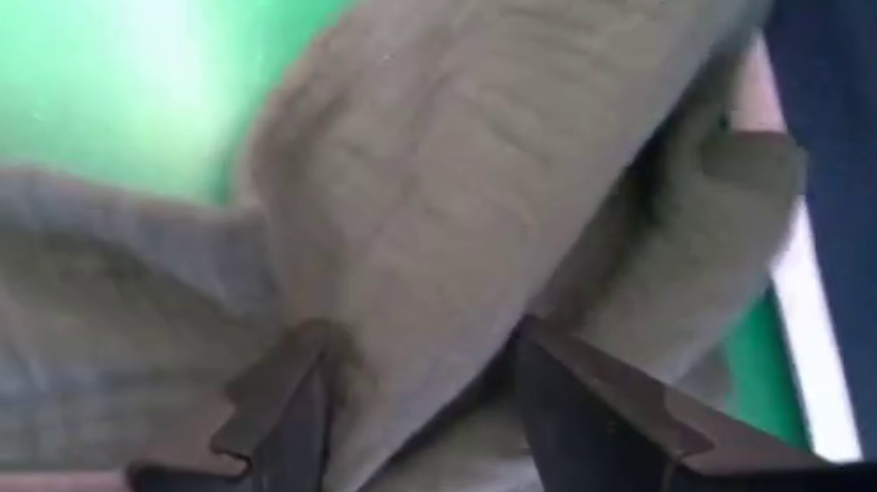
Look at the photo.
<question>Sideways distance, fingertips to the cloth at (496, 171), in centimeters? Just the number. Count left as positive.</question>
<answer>-1.5</answer>
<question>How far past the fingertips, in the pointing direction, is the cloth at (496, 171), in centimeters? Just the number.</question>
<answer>1.4</answer>
